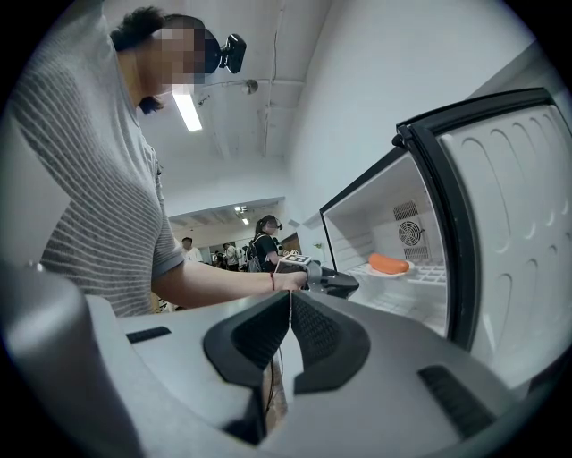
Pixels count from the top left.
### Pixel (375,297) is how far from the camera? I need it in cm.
46.4

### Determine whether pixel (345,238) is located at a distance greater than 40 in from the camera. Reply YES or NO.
NO

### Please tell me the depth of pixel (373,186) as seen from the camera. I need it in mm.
279

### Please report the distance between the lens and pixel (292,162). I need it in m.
2.358

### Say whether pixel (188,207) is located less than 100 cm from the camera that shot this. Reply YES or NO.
NO

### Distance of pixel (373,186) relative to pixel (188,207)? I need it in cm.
283.2

